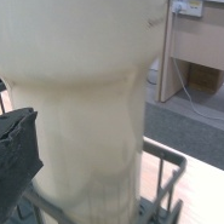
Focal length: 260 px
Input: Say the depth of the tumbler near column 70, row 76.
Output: 11.0 cm.
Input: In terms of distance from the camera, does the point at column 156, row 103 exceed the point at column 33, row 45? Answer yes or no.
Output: Yes.
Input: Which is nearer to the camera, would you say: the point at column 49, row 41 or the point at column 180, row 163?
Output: The point at column 49, row 41.
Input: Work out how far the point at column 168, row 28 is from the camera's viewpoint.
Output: 150.5 cm.
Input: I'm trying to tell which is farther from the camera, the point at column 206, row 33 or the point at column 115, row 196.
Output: The point at column 206, row 33.
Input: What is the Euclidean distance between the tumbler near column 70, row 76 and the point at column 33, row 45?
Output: 1.9 cm.
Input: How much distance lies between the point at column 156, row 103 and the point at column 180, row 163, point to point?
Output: 160.9 cm.
